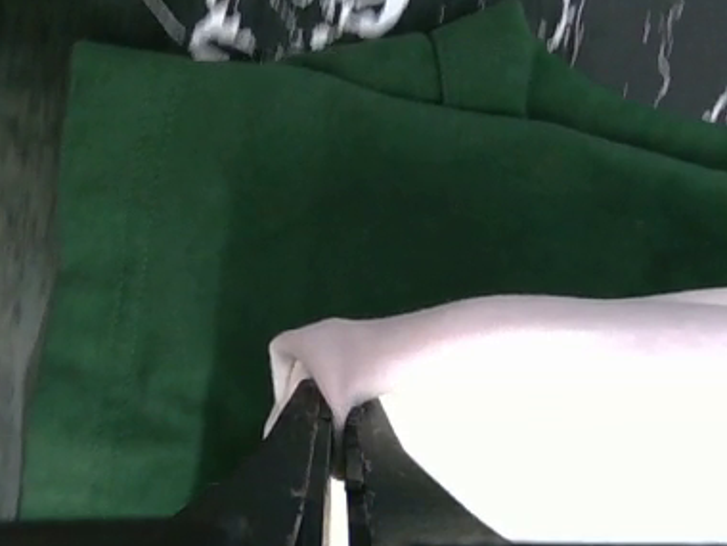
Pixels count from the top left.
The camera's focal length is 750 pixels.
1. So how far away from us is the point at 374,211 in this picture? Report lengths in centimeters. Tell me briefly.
The range from the camera to the point at 374,211 is 21.0 cm.
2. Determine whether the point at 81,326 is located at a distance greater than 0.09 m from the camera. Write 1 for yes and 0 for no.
1
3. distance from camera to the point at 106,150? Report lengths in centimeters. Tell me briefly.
From the lens, the point at 106,150 is about 19.2 cm away.
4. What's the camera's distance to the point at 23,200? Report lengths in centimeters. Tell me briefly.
The distance from the camera to the point at 23,200 is 19.4 cm.
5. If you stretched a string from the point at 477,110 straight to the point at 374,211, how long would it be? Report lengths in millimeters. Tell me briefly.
The distance from the point at 477,110 to the point at 374,211 is 42 mm.
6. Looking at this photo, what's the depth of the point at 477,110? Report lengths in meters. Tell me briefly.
Along the camera's viewing axis, the point at 477,110 is 0.216 m out.
